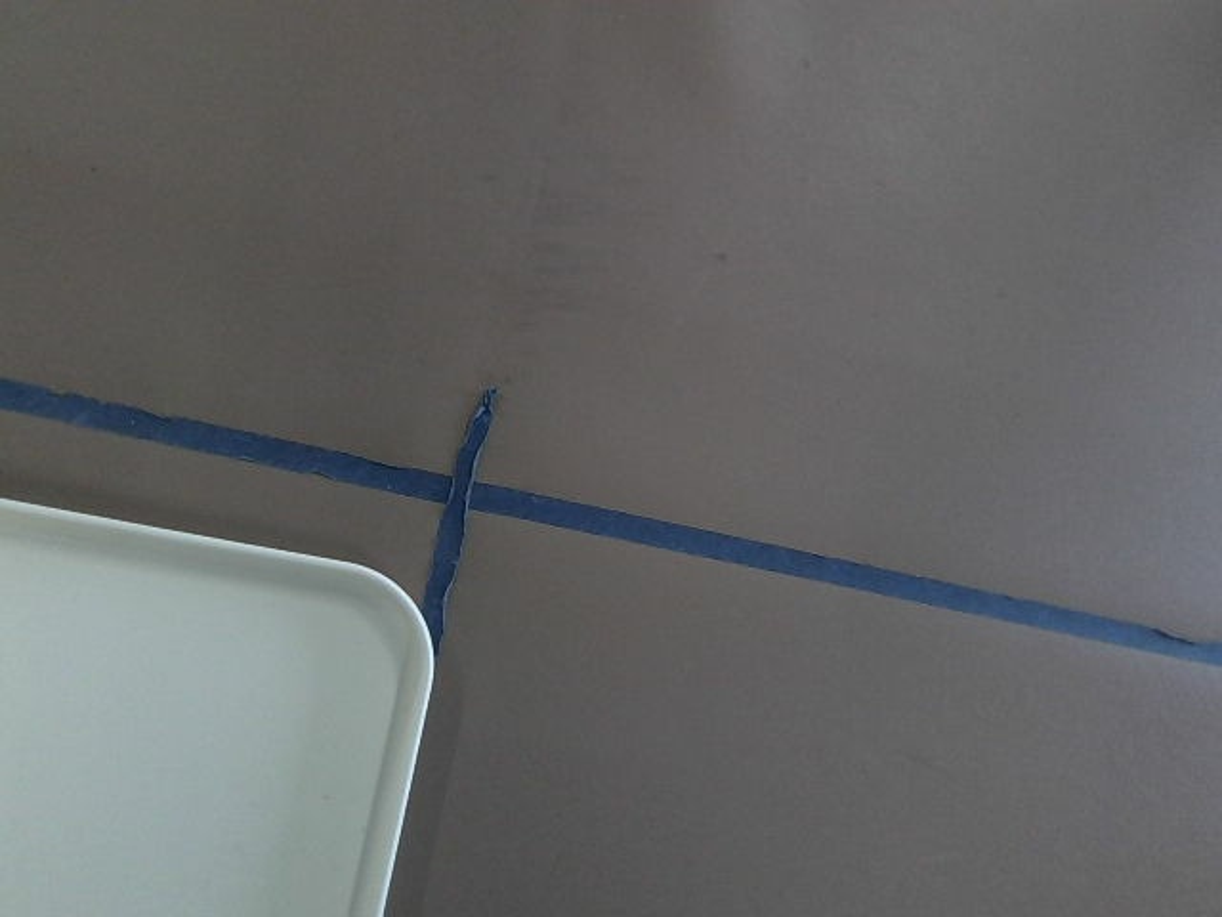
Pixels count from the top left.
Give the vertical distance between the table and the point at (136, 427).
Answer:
0.000 m
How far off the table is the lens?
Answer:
0.317 m
